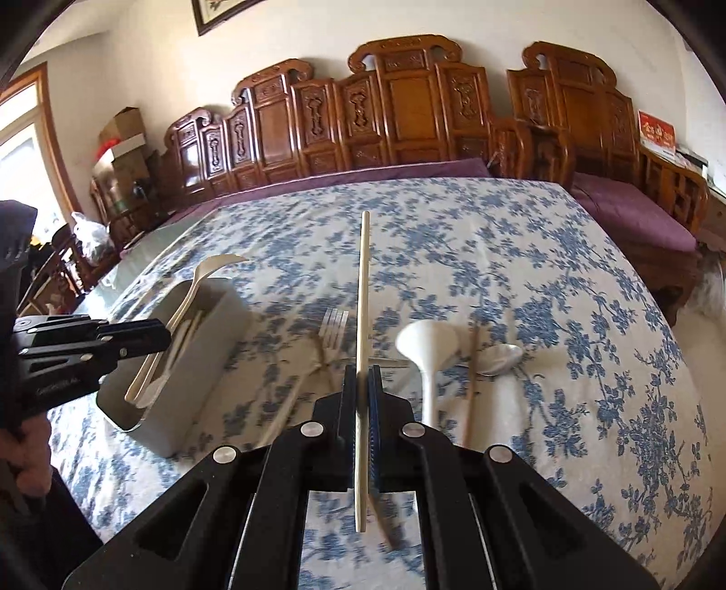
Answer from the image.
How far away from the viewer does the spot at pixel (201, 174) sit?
145.2 cm
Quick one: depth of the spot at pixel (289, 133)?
120.0 cm
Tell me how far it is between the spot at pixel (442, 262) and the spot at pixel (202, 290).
31.2 cm
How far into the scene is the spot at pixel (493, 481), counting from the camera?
5.6 cm
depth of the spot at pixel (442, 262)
33.4 cm
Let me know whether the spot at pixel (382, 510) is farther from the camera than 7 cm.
yes
